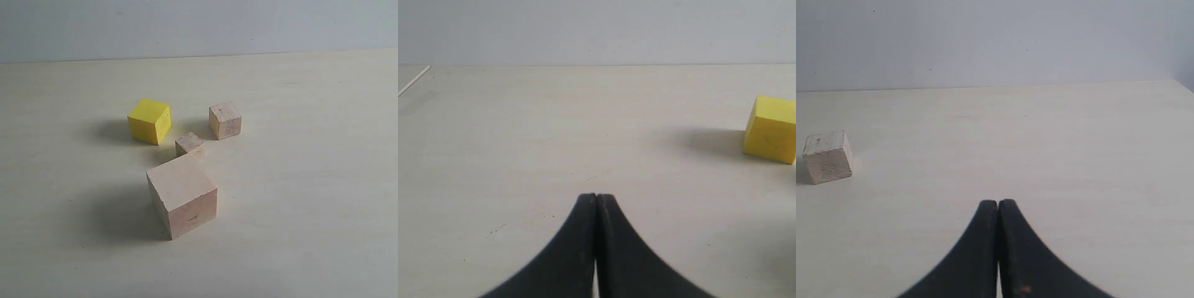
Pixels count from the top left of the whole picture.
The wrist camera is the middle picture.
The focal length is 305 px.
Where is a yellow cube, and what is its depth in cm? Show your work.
Pixel: (771, 129)
Edge pixels: (767, 159), (779, 99)
Size in the image = √((779 − 767)² + (159 − 99)²) = 61 px
Real size ≈ 8.2 cm
Distance = focal length × real size ÷ size in the image = 305 × 8.2 ÷ 61 = 41.0 cm
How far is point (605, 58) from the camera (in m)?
0.660
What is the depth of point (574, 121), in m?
0.489
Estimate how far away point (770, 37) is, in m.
0.629
